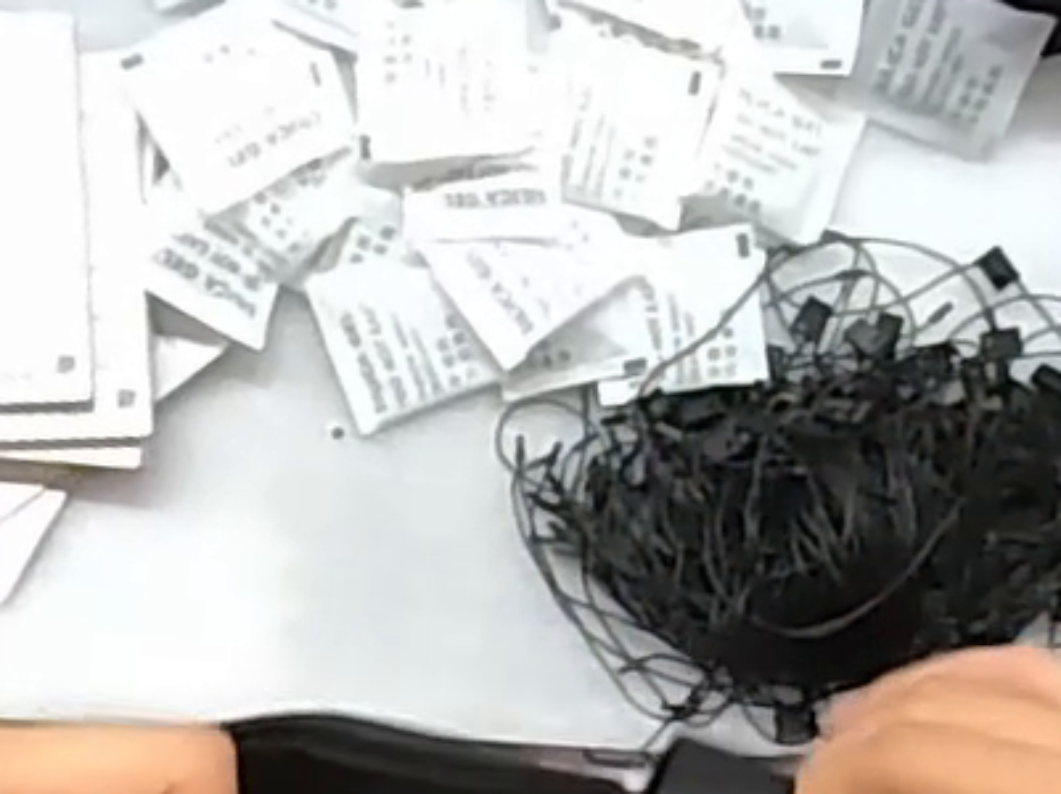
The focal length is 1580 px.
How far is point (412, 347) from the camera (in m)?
0.392
